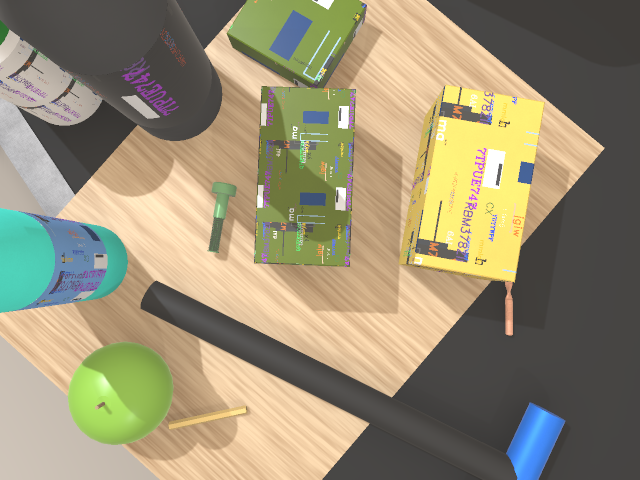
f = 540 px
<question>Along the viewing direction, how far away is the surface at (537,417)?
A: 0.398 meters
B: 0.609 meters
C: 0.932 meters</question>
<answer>A</answer>
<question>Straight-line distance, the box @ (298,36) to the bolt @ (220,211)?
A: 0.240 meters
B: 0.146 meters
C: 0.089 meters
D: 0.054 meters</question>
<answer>B</answer>
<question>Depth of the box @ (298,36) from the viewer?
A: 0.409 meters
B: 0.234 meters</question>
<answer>A</answer>
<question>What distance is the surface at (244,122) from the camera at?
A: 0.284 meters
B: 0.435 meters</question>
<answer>B</answer>
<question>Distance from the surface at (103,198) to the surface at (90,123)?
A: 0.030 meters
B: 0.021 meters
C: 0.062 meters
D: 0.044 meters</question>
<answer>C</answer>
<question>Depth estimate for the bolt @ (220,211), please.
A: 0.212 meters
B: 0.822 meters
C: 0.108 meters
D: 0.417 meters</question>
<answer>D</answer>
